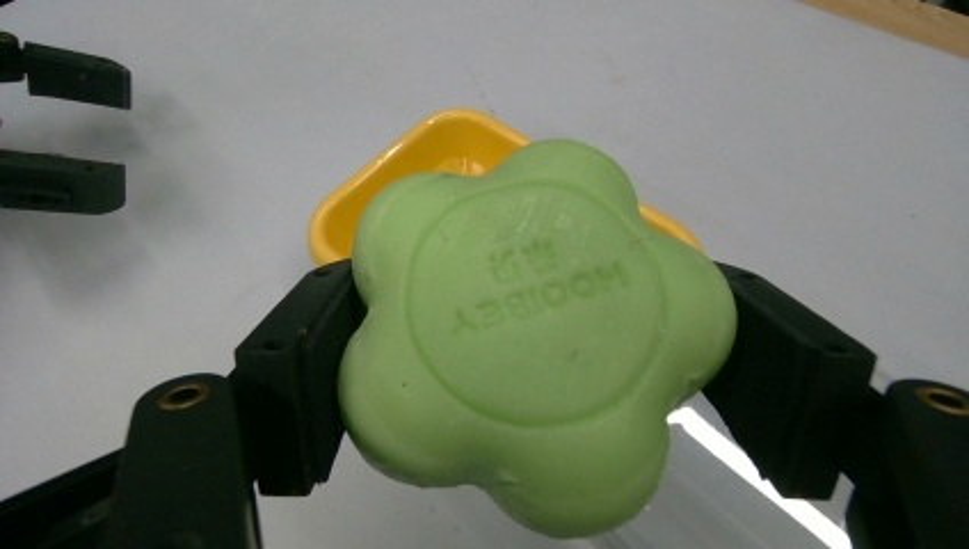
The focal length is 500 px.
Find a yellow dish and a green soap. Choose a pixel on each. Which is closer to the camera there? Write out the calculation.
Yellow dish: pixel (458, 142), depth ≈ 21.5 cm
Green soap: pixel (547, 330), depth ≈ 6.7 cm
Depths: 6.7 < 21.5
Answer: green soap
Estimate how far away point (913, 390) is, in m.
0.064
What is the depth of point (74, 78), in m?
0.235
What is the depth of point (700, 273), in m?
0.074
